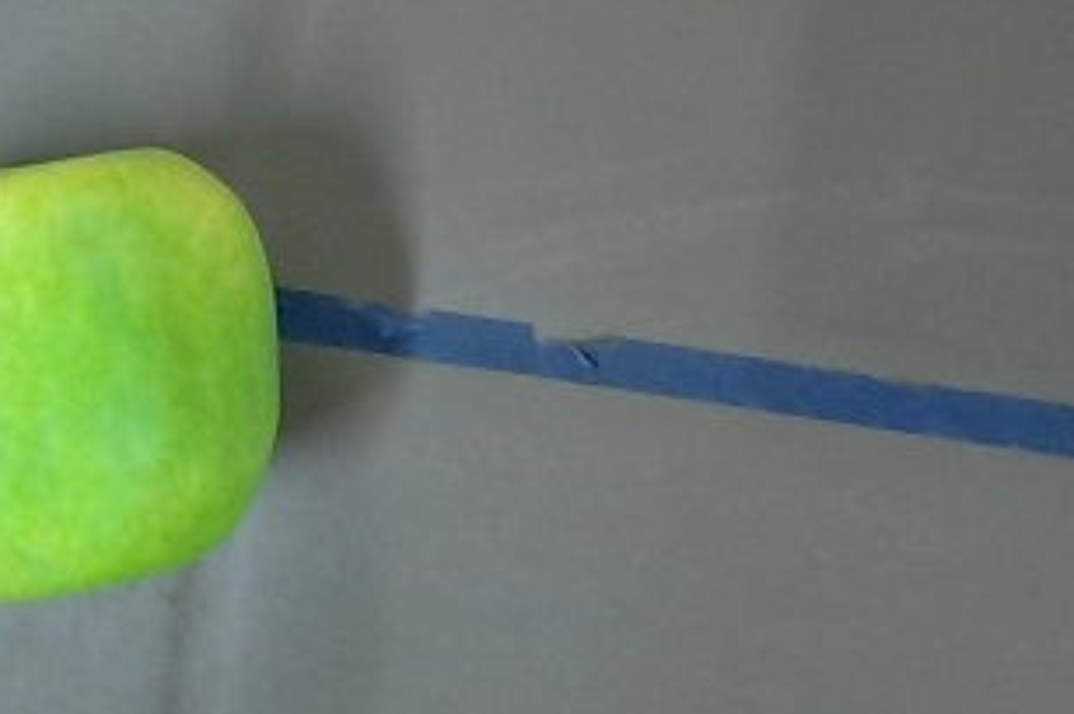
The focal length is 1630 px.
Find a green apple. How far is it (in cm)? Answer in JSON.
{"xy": [26, 355], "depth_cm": 26.0}
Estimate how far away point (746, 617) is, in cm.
31.3
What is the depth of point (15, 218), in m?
0.259
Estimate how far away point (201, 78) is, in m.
0.311
